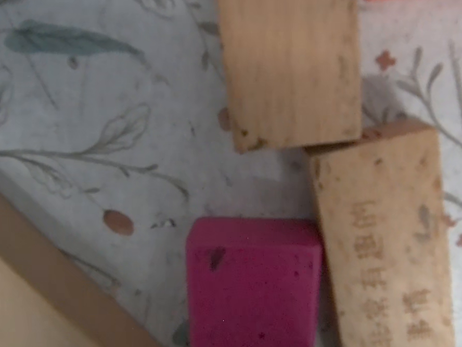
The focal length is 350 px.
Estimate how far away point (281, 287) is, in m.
0.07
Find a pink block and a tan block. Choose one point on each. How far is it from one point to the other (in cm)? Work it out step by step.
Pink block: pixel (254, 314), depth ≈ 7.4 cm
Tan block: pixel (386, 287), depth ≈ 7.4 cm
Offset in the image plane ≈ 2.8 cm
Depth offset = 7.4 − 7.4 = 0.0 cm
Total distance = √(offset in the image plane² + depth offset²) = √(2.8² + 0.0²) = 2.8 cm
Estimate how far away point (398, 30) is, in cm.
7.2
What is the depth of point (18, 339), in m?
0.08
